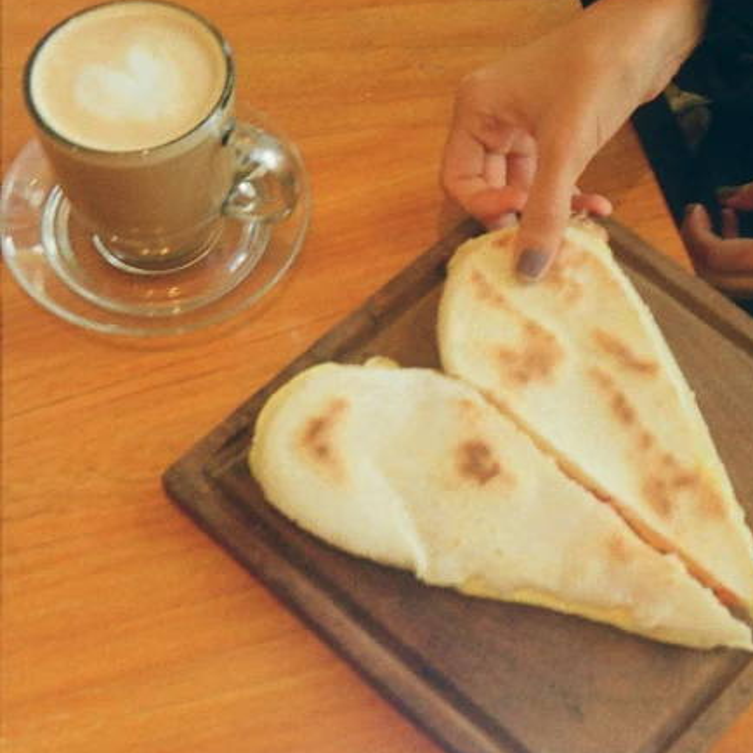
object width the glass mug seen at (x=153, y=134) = 8.2 centimeters
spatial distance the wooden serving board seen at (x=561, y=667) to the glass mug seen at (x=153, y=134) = 25.8 centimeters
